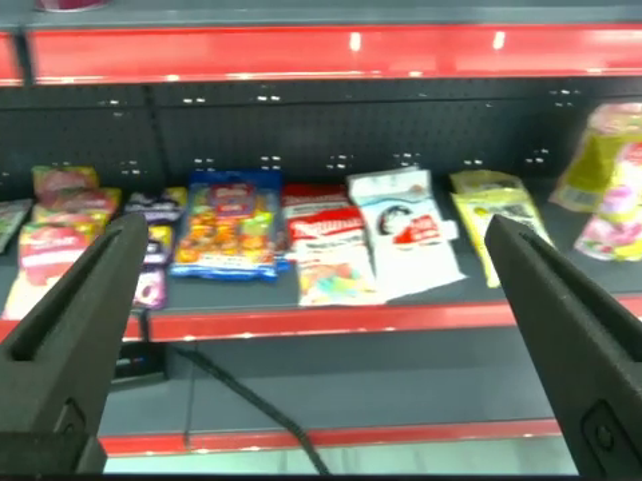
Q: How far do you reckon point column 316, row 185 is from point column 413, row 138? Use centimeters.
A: They're about 19.6 cm apart.
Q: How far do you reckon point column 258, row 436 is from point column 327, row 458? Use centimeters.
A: They're about 17.1 cm apart.
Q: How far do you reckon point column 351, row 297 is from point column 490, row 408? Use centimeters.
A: They're about 54.8 cm apart.
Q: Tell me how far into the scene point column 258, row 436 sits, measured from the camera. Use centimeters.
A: 91.2 cm.
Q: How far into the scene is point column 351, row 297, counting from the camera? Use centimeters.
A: Roughly 66.6 cm.
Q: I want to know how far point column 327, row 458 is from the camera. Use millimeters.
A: Estimated at 969 mm.
